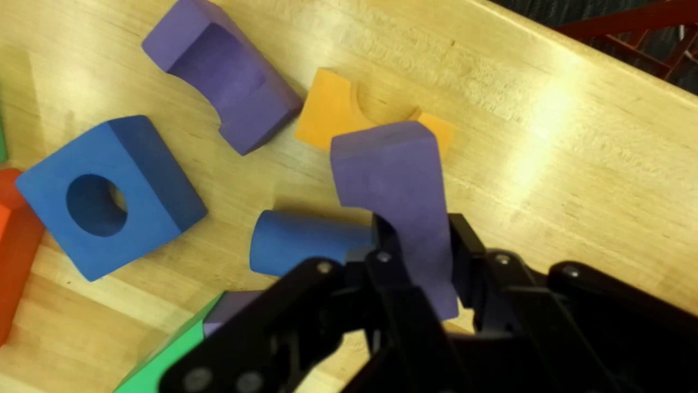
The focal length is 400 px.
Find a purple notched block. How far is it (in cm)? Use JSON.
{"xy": [197, 45], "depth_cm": 20.5}
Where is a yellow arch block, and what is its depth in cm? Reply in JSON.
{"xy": [333, 118], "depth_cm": 20.3}
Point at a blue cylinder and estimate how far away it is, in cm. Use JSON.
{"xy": [294, 236], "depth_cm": 22.7}
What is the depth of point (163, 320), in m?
0.295
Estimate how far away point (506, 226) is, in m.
0.245
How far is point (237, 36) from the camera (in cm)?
21.5
